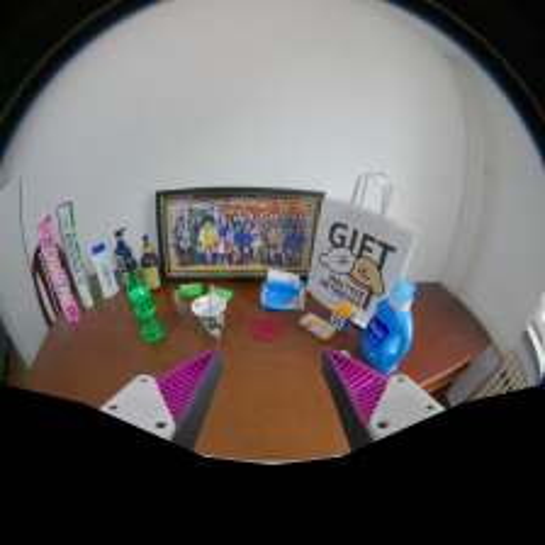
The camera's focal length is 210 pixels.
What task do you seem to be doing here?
Picking up or sorting tabletop items
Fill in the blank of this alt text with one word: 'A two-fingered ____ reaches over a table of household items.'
Gripper
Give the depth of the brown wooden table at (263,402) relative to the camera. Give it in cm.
40.3 centimetres.
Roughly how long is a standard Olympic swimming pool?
A standard Olympic swimming pool is 50 metres long.
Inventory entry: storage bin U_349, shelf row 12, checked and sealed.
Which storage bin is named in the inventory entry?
Bin U_349
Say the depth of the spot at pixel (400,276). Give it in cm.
49.4 centimetres.
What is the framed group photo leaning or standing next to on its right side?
The framed group photo is next to a white paper gift bag.
